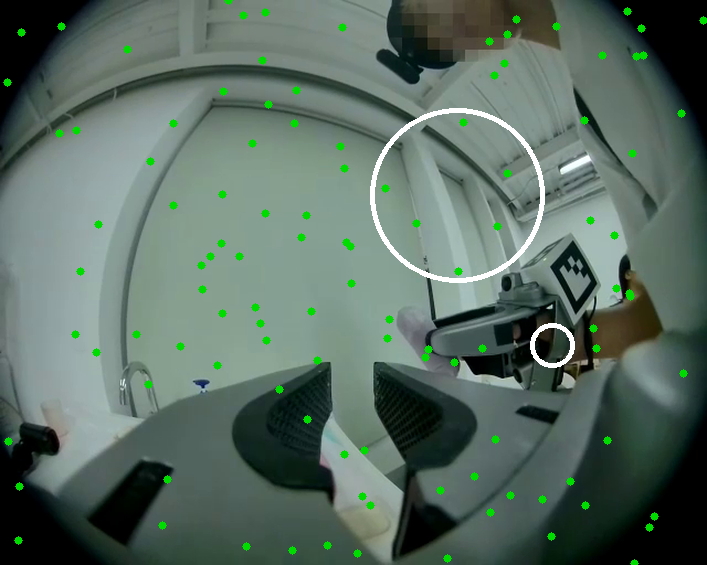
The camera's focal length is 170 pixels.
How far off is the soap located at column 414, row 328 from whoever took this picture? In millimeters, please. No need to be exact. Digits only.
150
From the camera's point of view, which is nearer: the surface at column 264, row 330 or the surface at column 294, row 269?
surface at column 264, row 330
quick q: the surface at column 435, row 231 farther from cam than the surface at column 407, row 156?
no
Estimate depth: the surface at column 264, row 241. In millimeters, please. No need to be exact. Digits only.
654
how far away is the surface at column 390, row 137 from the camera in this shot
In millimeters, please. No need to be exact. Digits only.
1241
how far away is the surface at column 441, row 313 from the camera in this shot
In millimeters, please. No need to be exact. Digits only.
1029
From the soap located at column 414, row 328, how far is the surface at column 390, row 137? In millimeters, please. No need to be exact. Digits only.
1784
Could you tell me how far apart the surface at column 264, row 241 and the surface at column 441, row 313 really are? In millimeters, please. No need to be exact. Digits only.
1107
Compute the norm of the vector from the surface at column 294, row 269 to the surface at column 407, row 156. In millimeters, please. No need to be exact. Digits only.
1437
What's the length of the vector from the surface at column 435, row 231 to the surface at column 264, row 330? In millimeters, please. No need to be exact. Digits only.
1182
